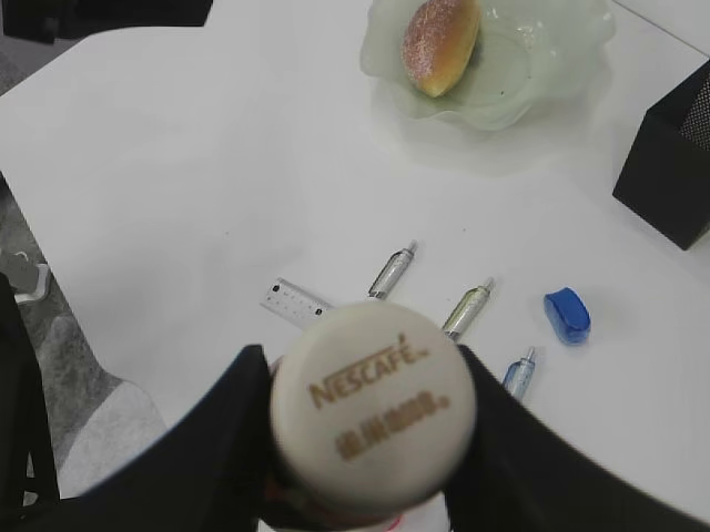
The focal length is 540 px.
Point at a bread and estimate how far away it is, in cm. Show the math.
Position in the image: (442, 32)
Endpoints: (405, 33), (471, 53)
Apparent size = sqrt((471 - 405)^2 + (53 - 33)^2) = 69 px
Real size: about 6.8 cm
Depth = focal length * real size / apparent size = 540 * 6.8 / 69 = 53.2 cm
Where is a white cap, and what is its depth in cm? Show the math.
Position in the image: (373, 398)
Endpoints: (297, 480), (448, 339)
Apparent size = sqrt((448 - 297)^2 + (480 - 339)^2) = 207 px
Real size: about 3.2 cm
Depth = focal length * real size / apparent size = 540 * 3.2 / 207 = 8.3 cm
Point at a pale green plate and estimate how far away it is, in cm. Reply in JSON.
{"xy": [538, 47], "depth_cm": 54.6}
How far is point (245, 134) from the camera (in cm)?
58.1
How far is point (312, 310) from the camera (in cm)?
47.0
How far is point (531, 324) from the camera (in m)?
0.428
